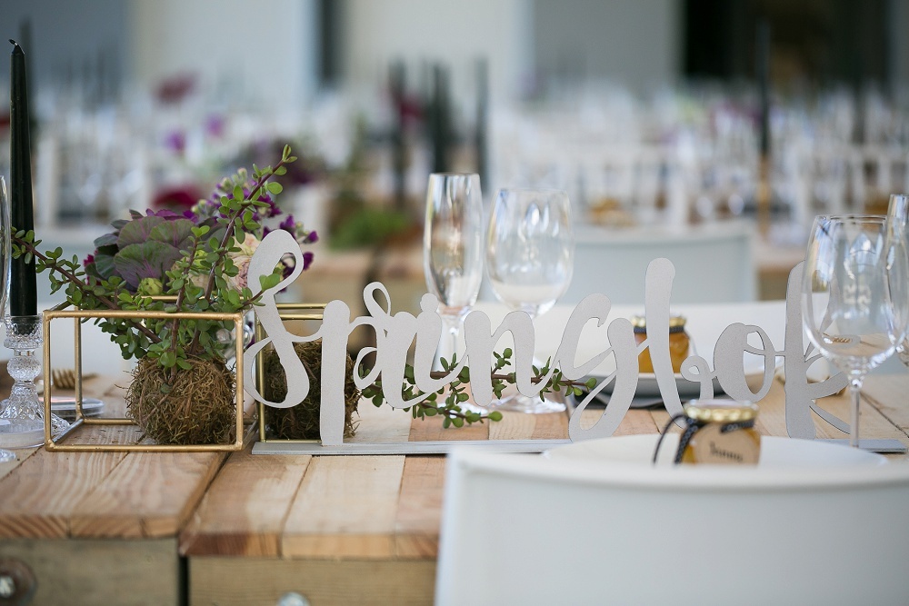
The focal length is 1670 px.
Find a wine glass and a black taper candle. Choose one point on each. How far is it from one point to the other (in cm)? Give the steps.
Wine glass: pixel (530, 262), depth: about 154.3 cm
Black taper candle: pixel (20, 190), depth: about 147.1 cm
Gap in the image plane: about 45.7 cm
Depth gap = 154.3 - 147.1 = 7.2 cm
Distance = sqrt(gap in the image plane^2 + depth gap^2) = sqrt(45.7^2 + 7.2^2) = 46.3 cm
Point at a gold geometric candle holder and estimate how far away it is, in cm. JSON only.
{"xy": [86, 421], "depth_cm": 148.3}
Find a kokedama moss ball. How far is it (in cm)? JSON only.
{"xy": [184, 402], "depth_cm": 139.5}
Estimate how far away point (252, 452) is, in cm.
140.7
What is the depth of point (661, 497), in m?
1.09
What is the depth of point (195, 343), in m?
1.41
